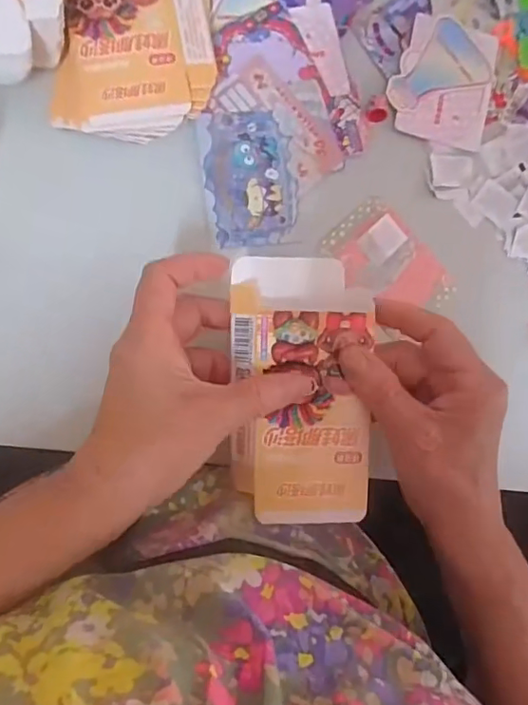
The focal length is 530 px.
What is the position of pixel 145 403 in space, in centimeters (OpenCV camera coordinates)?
(-5.5, 2.4, 24.6)

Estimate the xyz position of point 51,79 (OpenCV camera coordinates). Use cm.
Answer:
(-13.1, -16.9, 33.3)

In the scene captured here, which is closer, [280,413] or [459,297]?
[280,413]

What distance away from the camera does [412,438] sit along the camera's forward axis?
0.265 meters

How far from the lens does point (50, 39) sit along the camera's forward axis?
1.017ft

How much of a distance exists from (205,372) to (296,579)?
0.121 m

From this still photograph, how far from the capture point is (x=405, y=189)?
0.364 m

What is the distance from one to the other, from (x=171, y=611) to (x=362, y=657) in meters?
0.096

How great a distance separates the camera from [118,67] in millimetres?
324

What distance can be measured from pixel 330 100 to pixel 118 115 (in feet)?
0.457

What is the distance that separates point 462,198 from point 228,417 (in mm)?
234

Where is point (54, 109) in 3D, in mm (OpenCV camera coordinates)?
(-127, -148, 328)

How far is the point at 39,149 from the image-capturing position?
12.89 inches

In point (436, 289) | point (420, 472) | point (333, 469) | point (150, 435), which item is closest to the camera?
point (150, 435)

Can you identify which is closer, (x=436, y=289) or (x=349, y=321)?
(x=349, y=321)

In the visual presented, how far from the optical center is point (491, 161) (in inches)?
14.63

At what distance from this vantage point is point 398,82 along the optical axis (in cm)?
36.3

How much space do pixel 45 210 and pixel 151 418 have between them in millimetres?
171

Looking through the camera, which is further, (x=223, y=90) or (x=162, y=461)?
(x=223, y=90)

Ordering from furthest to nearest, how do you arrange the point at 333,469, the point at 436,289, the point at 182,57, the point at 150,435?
1. the point at 436,289
2. the point at 182,57
3. the point at 333,469
4. the point at 150,435

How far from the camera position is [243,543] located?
0.903ft

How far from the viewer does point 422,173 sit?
36.6 centimetres

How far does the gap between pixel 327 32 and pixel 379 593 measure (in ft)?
1.204
